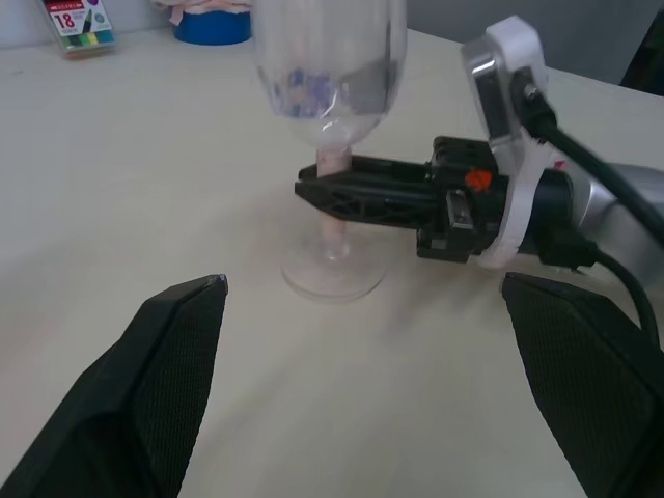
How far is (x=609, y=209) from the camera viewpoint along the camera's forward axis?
7.32 inches

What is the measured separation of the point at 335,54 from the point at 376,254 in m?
0.136

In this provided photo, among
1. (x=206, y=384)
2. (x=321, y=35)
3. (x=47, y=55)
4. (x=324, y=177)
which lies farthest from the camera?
(x=47, y=55)

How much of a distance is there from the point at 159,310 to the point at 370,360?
153mm

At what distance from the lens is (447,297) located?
9.67 inches

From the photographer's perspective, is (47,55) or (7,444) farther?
(47,55)

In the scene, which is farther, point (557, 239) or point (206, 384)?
point (557, 239)

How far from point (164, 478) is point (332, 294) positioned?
17.9 cm

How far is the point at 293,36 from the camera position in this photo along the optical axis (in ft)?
0.527

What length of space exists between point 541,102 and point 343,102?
0.077 metres

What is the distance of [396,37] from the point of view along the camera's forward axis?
16.8cm

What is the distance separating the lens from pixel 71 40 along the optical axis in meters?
0.497

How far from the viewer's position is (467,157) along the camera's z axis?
20.2 cm

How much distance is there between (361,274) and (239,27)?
515mm

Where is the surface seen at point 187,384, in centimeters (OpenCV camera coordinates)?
(-2.7, 2.5, 7.5)

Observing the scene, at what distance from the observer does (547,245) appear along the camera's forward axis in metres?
0.186

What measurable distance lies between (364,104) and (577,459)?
14.8cm

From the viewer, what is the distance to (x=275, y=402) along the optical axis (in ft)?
0.619

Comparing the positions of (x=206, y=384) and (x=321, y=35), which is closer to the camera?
(x=206, y=384)

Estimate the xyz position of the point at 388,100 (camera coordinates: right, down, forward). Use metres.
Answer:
(0.025, -0.067, 0.181)

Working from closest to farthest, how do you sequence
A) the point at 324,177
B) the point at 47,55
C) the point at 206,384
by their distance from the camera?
1. the point at 206,384
2. the point at 324,177
3. the point at 47,55

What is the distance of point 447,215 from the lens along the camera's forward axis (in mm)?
189

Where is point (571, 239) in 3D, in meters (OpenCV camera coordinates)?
(0.108, -0.005, 0.184)
